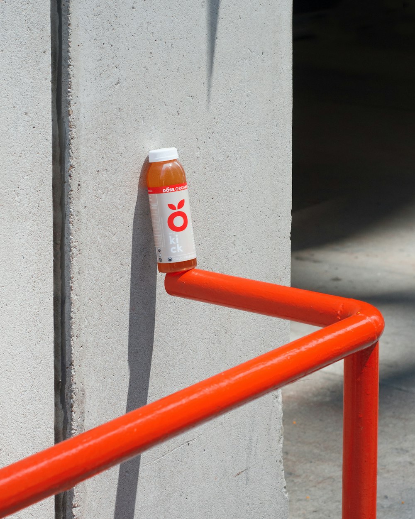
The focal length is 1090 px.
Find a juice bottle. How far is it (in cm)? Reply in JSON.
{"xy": [170, 212], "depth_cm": 162.9}
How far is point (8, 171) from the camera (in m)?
1.513
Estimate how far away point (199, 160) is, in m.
1.794
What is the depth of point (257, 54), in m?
1.881
